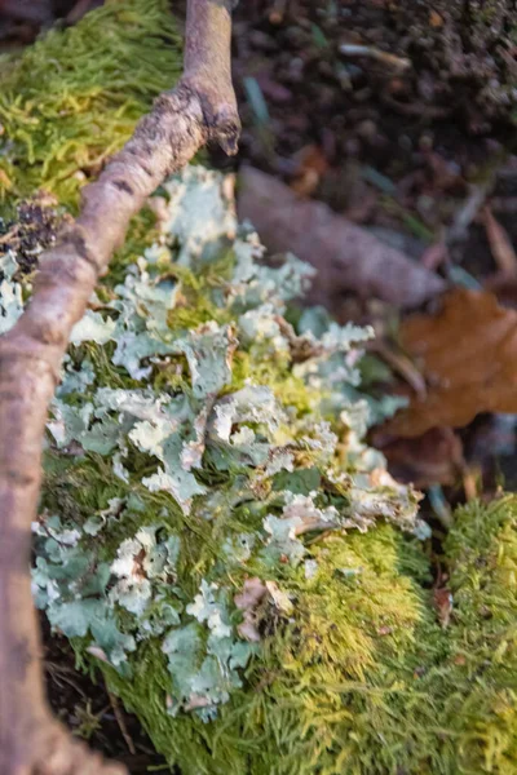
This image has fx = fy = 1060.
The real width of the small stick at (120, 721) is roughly 0.002 m.
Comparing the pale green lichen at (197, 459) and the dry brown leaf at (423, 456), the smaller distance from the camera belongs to the pale green lichen.
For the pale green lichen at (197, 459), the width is 0.079 m.
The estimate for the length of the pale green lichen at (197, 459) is 0.114 m.
